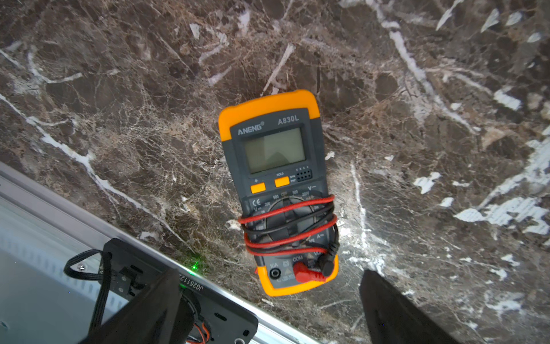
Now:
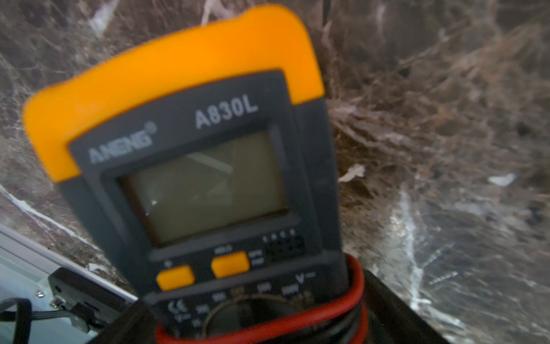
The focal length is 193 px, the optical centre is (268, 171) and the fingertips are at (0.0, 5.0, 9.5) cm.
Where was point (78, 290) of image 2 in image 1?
[129, 253]
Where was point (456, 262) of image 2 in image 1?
[379, 202]
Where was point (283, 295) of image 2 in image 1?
[302, 196]
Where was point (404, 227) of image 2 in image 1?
[354, 184]
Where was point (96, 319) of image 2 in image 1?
[136, 283]
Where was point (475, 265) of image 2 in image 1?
[387, 203]
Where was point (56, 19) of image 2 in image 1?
[189, 75]
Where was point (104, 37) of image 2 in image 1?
[214, 86]
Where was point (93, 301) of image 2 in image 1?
[140, 263]
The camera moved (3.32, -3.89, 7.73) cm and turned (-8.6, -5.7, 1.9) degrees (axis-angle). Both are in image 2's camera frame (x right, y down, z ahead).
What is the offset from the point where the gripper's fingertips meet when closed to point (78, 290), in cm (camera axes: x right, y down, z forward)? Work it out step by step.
In image 1: (129, 253)
Lens distortion: small
With the camera's turn undone = (129, 253) rotated by (8.6, 5.7, -1.9) degrees = (164, 221)
Shift in x = 164 − 78 = 86 px
Pixels from centre = 164 − 268 = -104 px
Depth = (focal length × move right − pixels from centre × move ahead) / shift = (193 × 3.32 − (-104) × 7.73) / 86 = (640.76 − (-803.92)) / 86 = 1444.68 / 86 = 16.8 cm
Right of the camera ≈ -16.6 cm
Down from the camera ≈ 9.8 cm
Offset = (right, down, depth) − fingertips = (-16.6, 9.8, 16.8) − (0.0, 5.0, 9.5) = (-16.6, 4.8, 7.3) cm
If I closed now, would that point be between the fingertips? no
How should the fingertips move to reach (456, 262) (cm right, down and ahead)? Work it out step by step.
In image 1: (379, 202)
Lens distortion: small
With the camera's turn undone = (379, 202) rotated by (8.6, 5.7, -1.9) degrees = (405, 170)
Shift in y = 170 − 262 = -92 px
Pixels from centre = 170 − 171 = -1 px
Depth = (focal length × move down − pixels from centre × move ahead) / shift = (193 × (-3.89) − (-1) × 7.73) / (-92) = (-750.77 − (-7.73)) / (-92) = -743.04 / (-92) = 8.1 cm
Right of the camera ≈ 7.9 cm
Down from the camera ≈ 3.6 cm
Offset = (right, down, depth) − fingertips = (7.9, 3.6, 8.1) − (0.0, 5.0, 9.5) = (7.9, -1.4, -1.4) cm
If I closed now, would that point be between the fingertips? no
